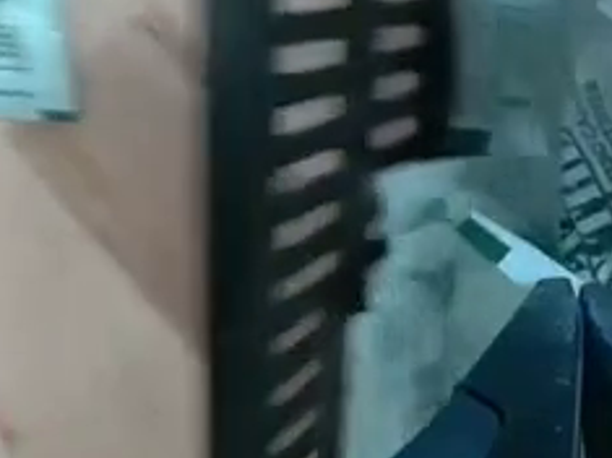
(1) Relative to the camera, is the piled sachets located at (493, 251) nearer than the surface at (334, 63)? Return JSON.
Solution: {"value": false}
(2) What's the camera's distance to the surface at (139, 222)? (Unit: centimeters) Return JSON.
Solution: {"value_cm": 16.9}
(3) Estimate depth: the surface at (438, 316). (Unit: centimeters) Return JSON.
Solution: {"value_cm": 13.1}
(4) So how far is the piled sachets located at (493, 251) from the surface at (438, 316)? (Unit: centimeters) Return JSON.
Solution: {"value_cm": 1.3}
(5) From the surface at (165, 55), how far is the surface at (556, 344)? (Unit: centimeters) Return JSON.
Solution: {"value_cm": 9.7}
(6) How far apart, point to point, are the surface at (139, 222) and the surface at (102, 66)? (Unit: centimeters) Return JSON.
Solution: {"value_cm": 2.9}
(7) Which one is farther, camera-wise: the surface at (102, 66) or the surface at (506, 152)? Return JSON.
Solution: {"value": "surface at (102, 66)"}
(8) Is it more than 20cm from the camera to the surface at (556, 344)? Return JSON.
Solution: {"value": false}
